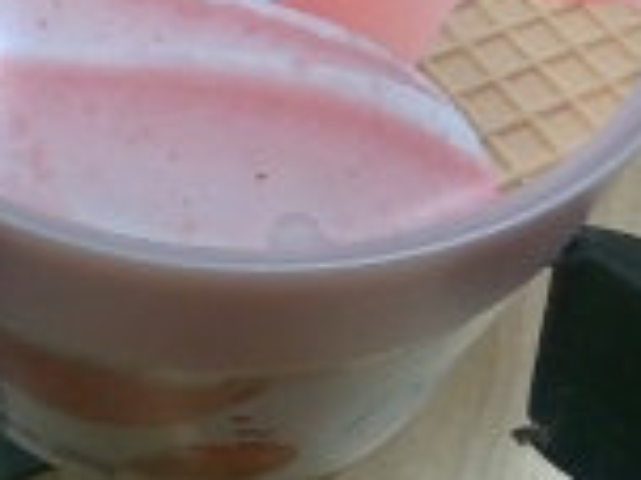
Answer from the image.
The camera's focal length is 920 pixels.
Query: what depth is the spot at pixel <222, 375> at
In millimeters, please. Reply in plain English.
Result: The range from the camera to the spot at pixel <222, 375> is 79 millimeters.
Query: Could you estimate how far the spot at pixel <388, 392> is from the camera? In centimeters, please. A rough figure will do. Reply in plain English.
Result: From where the picture was taken, the spot at pixel <388, 392> is about 10 centimeters away.
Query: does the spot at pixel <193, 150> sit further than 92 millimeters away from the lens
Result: no
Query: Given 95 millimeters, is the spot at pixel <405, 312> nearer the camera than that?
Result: yes
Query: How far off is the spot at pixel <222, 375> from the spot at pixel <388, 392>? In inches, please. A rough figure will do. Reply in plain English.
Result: distance from the spot at pixel <388, 392> to the spot at pixel <222, 375> is roughly 1 inch
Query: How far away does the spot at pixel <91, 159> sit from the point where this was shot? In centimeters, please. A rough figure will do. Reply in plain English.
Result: The z-distance from the camera to the spot at pixel <91, 159> is 7 centimeters.
